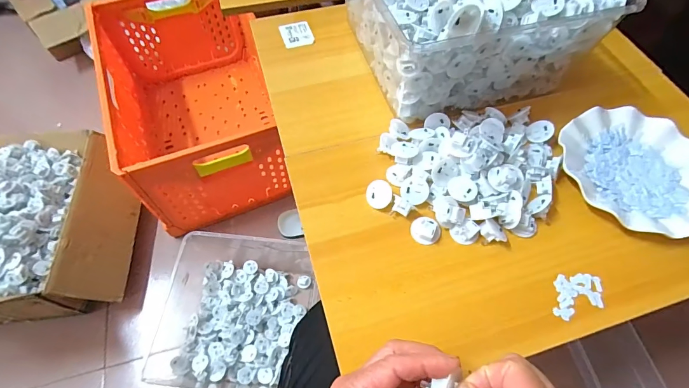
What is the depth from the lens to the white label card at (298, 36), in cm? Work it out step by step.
Edge pixels: (281, 38), (312, 31)
Physical size across the line of sight ≈ 5.2 cm
Apparent size = √((312 - 281)² + (38 - 31)²) = 32 px
Focal length ≈ 360 px
Depth = focal length × physical size / apparent size = 360 × 5.2 / 32 = 58.5 cm
